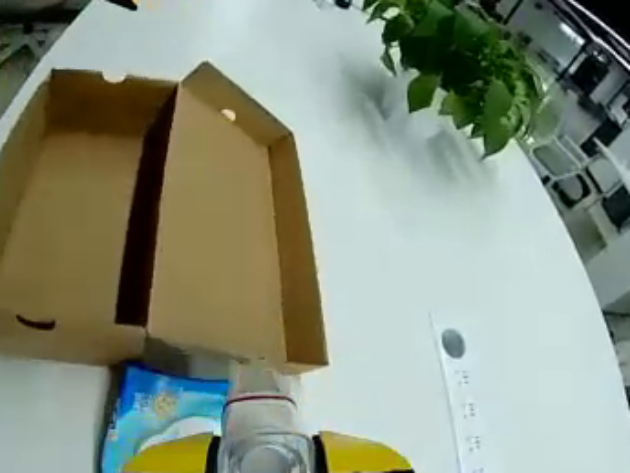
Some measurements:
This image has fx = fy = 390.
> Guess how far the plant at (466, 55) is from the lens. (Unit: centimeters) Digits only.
53.6
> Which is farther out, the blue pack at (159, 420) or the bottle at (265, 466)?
blue pack
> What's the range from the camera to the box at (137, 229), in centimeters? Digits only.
35.7
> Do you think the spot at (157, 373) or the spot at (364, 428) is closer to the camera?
spot at (157, 373)
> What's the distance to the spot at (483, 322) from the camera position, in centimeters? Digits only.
50.1
